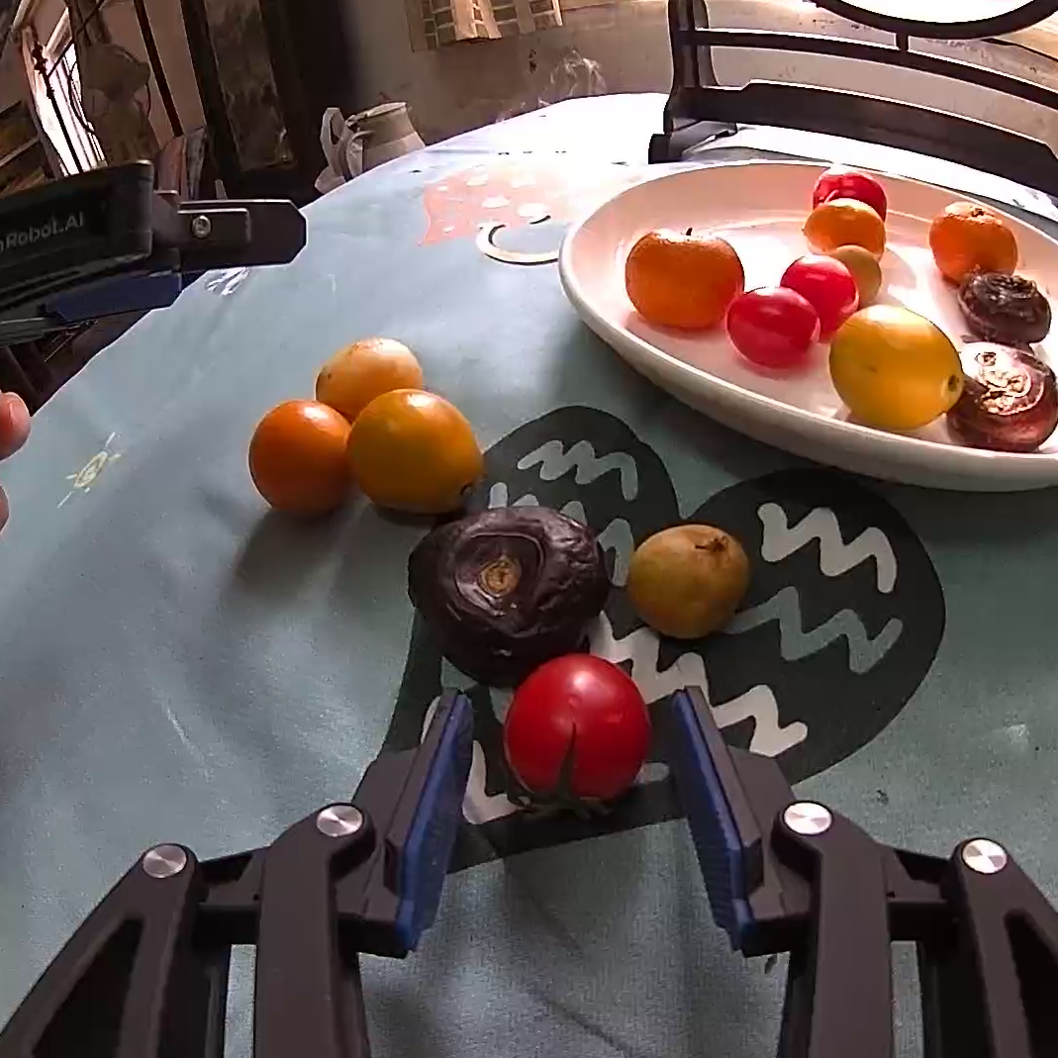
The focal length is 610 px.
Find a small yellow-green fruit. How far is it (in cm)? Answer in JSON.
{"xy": [688, 581], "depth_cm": 13.2}
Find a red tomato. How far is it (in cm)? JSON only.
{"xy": [576, 732], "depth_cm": 10.8}
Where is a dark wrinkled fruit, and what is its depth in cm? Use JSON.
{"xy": [510, 594], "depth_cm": 13.7}
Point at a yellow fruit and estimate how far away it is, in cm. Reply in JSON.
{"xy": [368, 376], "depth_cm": 19.2}
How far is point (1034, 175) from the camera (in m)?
0.284
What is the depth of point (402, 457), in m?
0.165
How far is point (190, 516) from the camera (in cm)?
20.2
